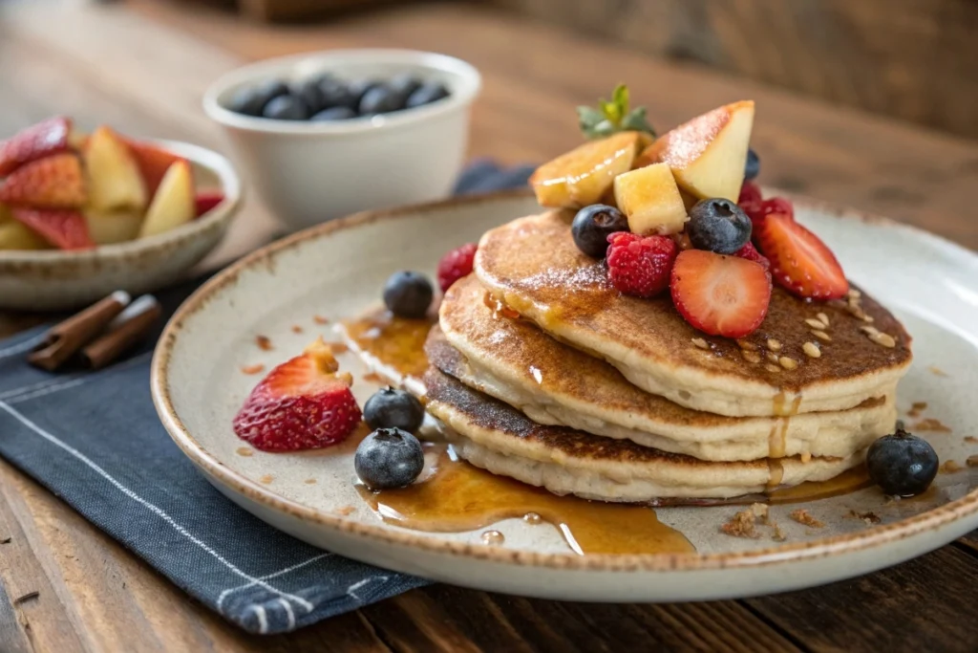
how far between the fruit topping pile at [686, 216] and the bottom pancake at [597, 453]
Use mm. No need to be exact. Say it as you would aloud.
Seventy-one millimetres.
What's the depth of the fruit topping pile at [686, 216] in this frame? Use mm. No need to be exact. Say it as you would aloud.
Four hundred eighteen millimetres.
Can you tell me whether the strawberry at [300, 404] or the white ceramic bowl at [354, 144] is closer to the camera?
The strawberry.
